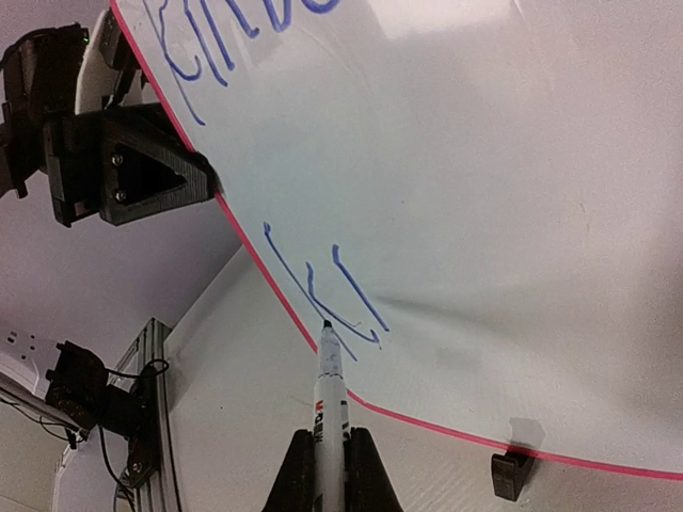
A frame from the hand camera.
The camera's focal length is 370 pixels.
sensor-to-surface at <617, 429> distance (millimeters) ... 102
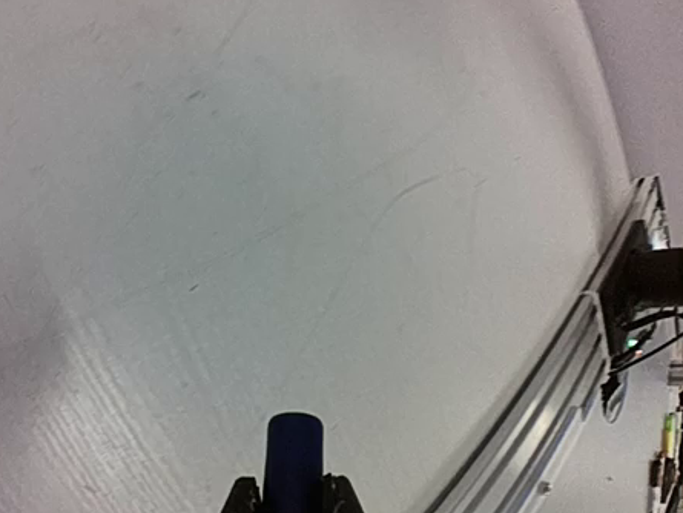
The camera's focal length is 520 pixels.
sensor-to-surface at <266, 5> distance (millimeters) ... 219
